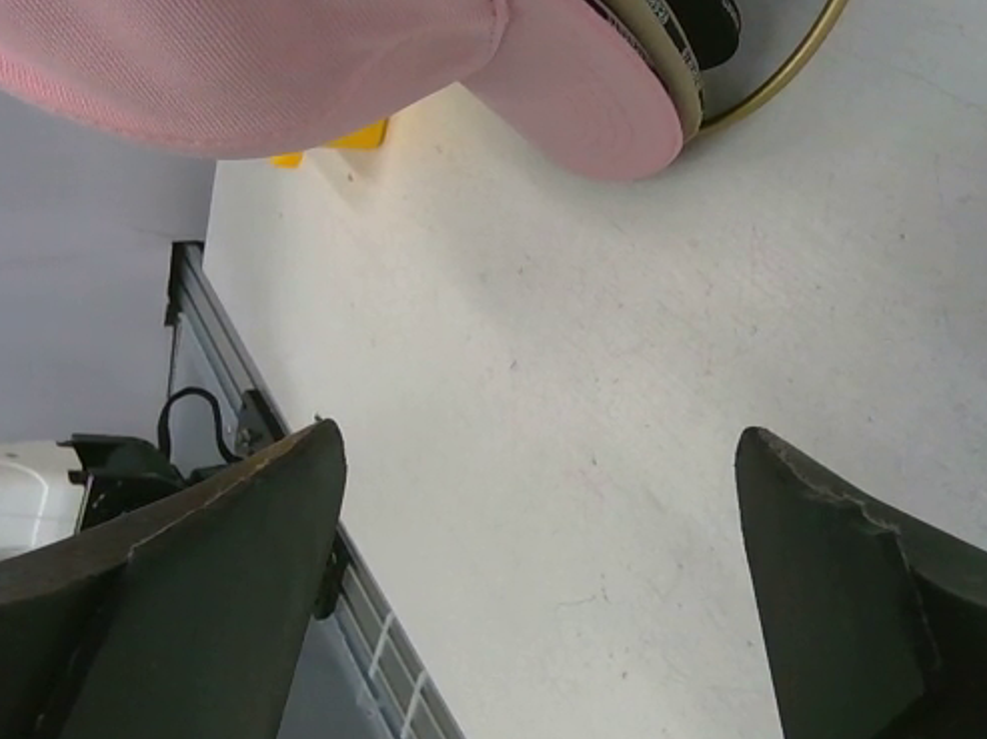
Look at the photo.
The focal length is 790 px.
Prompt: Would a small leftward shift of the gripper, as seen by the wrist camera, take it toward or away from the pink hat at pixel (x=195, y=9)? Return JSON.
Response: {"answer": "toward"}

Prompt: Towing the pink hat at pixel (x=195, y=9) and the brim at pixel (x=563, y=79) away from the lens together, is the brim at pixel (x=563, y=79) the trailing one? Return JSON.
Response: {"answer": "no"}

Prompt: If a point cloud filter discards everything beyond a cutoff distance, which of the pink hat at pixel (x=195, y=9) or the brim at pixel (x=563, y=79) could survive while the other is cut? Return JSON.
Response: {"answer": "the pink hat"}

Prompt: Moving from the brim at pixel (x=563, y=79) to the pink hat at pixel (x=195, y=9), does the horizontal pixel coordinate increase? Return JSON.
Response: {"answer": "no"}

